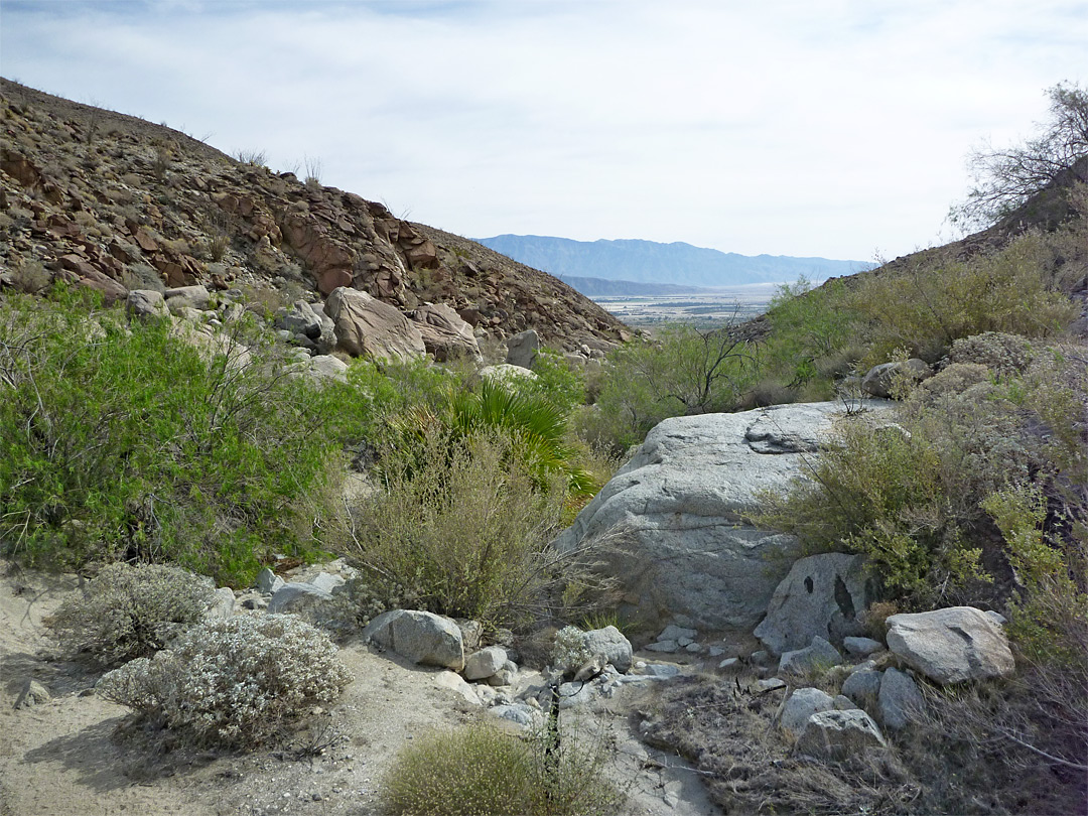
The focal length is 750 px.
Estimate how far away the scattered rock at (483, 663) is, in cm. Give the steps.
Endpoints: (464, 673), (506, 652)
Real size: about 28.8 cm
Size in pixels = sqrt((506 - 464)^2 + (673 - 652)^2) = 47 px
Depth = focal length * real size / size in pixels = 750 * 28.8 / 47 = 459.6 cm
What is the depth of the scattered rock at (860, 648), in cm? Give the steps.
Endpoints: (842, 646), (883, 648)
Real size: about 22.4 cm
Size in pixels = sqrt((883 - 842)^2 + (648 - 646)^2) = 41 px
Depth = focal length * real size / size in pixels = 750 * 22.4 / 41 = 409.8 cm
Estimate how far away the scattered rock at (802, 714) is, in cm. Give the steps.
Endpoints: (780, 725), (825, 692)
Real size: about 26.3 cm
Size in pixels = sqrt((825 - 780)^2 + (725 - 692)^2) = 56 px
Depth = focal length * real size / size in pixels = 750 * 26.3 / 56 = 352.2 cm
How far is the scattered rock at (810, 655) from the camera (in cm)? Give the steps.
Endpoints: (778, 672), (837, 650)
Real size: about 35.3 cm
Size in pixels = sqrt((837 - 778)^2 + (672 - 650)^2) = 63 px
Depth = focal length * real size / size in pixels = 750 * 35.3 / 63 = 420.2 cm
